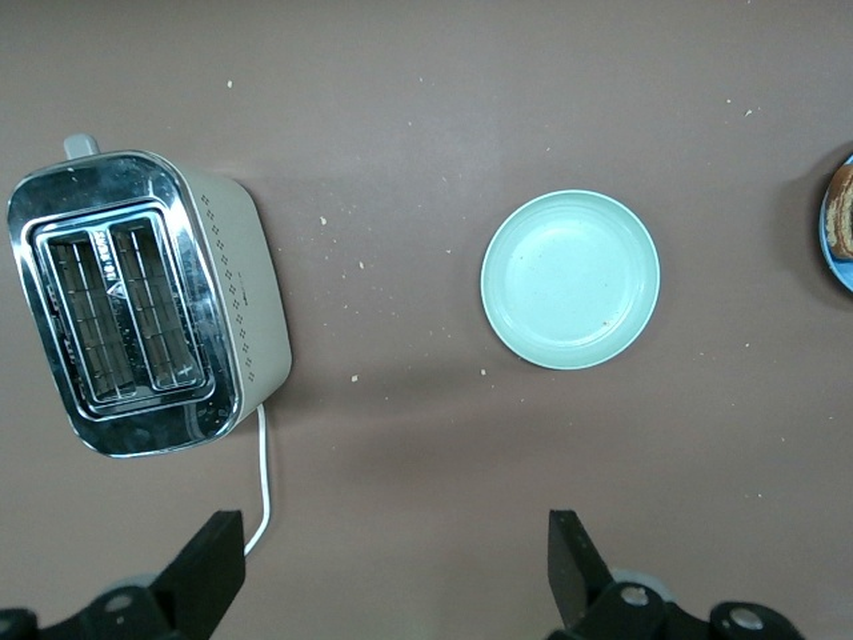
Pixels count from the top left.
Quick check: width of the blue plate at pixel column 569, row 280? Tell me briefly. 19.7cm, roughly.
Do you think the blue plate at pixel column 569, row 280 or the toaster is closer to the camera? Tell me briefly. Should be the toaster.
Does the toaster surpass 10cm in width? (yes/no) yes
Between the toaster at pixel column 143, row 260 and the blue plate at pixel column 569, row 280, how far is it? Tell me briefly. About 42.8cm.
